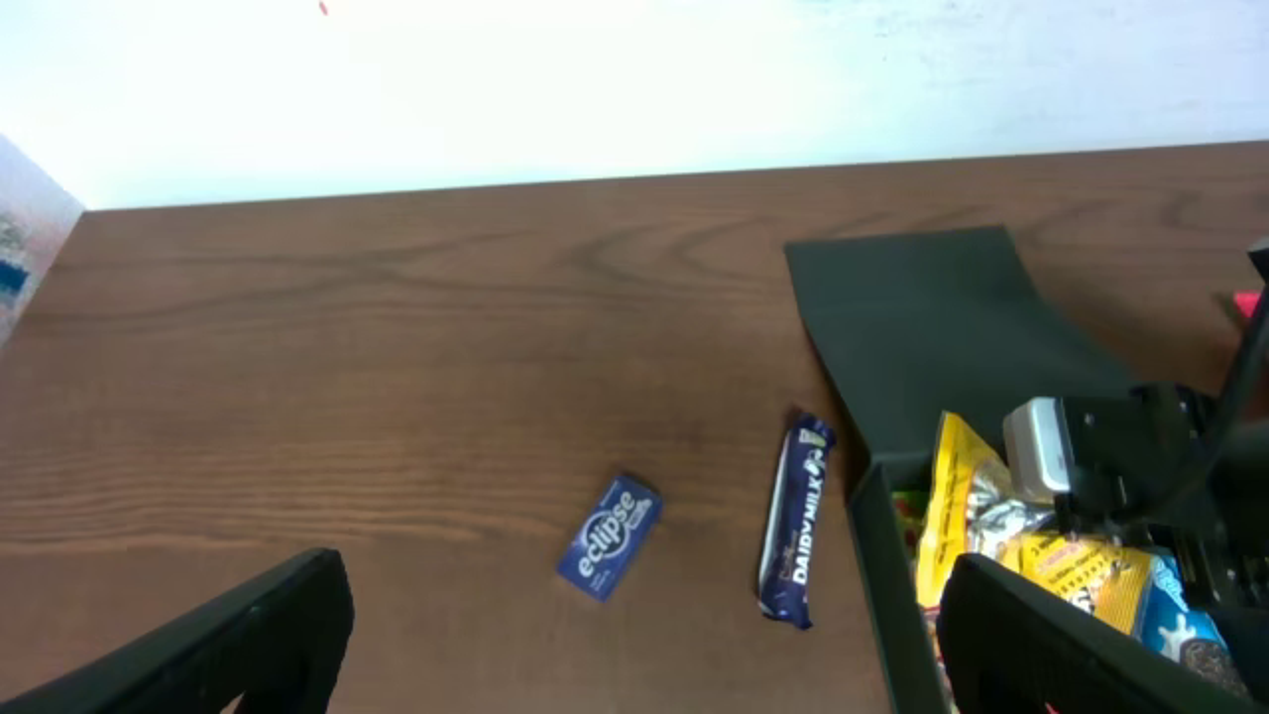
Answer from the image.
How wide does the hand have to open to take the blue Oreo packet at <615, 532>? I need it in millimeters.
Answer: 40
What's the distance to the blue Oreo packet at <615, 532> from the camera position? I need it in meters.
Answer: 0.432
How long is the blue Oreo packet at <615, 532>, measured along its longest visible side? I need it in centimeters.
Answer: 7.8
